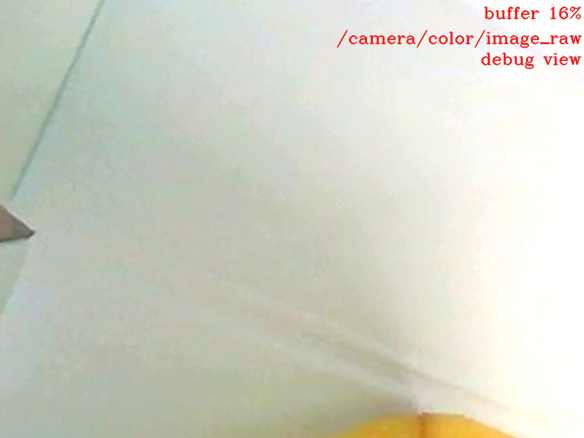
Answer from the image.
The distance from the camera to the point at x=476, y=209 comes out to 0.094 meters.
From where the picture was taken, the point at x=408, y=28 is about 0.088 meters away.
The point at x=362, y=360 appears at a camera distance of 0.093 meters.
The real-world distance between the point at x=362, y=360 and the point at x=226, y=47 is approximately 0.037 meters.
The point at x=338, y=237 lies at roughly 0.089 meters from the camera.
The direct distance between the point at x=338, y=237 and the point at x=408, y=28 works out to 0.024 meters.
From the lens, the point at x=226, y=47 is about 0.084 meters away.
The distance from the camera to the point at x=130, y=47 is 0.083 meters.
